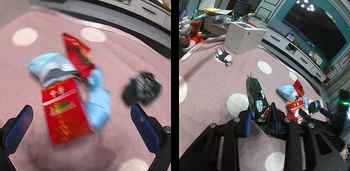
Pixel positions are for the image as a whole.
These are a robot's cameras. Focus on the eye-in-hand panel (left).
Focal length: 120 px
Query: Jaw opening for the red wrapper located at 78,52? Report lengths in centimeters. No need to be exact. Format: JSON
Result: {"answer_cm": 4}
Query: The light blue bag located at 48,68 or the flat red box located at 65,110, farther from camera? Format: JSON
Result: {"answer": "light blue bag"}
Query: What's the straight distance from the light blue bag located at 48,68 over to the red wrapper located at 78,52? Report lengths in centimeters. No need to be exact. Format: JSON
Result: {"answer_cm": 6}
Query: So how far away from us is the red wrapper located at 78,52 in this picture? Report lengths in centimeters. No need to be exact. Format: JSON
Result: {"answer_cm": 19}
